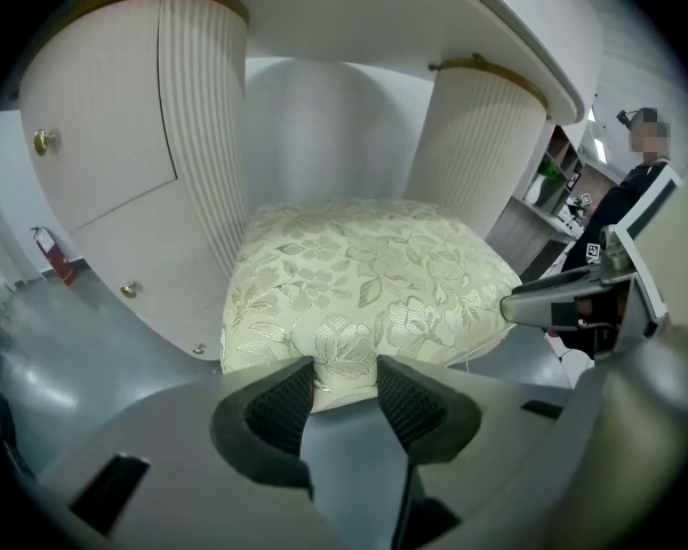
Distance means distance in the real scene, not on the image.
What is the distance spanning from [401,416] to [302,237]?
16.1 cm

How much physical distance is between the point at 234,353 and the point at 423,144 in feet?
1.724

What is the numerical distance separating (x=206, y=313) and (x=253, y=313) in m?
0.253

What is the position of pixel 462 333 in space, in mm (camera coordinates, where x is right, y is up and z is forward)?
(103, -51, 129)

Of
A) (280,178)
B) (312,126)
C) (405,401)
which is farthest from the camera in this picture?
(280,178)

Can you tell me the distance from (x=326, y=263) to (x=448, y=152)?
1.242 ft

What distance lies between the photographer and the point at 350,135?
520 millimetres

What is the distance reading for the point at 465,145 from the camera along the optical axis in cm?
25.8

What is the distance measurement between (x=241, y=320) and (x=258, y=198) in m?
0.642

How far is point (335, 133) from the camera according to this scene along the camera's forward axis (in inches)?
19.88

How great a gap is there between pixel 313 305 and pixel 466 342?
13.7 cm

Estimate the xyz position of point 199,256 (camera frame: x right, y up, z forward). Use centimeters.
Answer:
(-22.1, 2.8, 21.9)

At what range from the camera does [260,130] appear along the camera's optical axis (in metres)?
0.435

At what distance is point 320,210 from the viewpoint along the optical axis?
196 millimetres

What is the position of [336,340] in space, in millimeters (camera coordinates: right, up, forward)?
(-5, -46, 116)

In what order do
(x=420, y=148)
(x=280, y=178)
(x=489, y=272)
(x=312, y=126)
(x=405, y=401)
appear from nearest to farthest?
(x=405, y=401), (x=489, y=272), (x=420, y=148), (x=312, y=126), (x=280, y=178)

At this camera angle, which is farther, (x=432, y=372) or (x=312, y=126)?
(x=312, y=126)

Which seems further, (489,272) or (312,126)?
(312,126)

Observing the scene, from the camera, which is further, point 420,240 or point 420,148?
point 420,148

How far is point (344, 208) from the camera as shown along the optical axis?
20.5 cm

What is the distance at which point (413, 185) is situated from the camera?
1.380 feet

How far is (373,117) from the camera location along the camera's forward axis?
484mm

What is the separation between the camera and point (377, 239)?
0.167 meters
